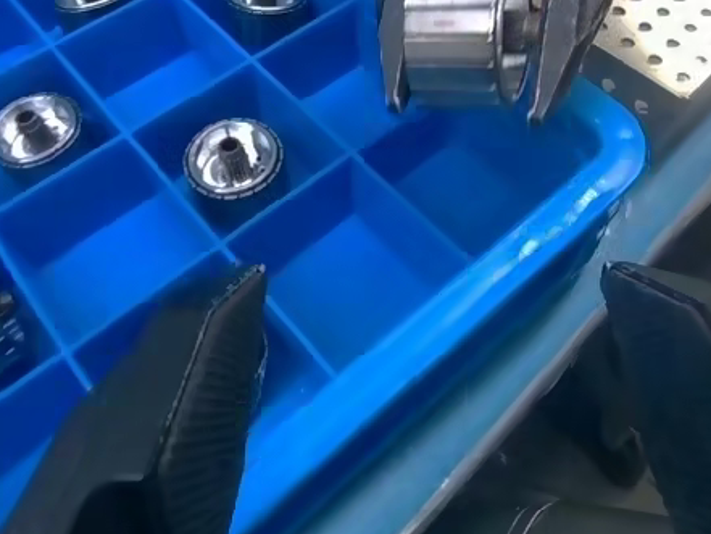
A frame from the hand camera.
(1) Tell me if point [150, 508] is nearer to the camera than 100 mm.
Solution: Yep
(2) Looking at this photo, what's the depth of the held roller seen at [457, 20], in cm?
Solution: 13.9
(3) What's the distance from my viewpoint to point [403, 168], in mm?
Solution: 233
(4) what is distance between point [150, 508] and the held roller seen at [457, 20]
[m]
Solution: 0.118
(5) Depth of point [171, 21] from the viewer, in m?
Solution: 0.255
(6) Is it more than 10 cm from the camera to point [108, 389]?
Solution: Nope
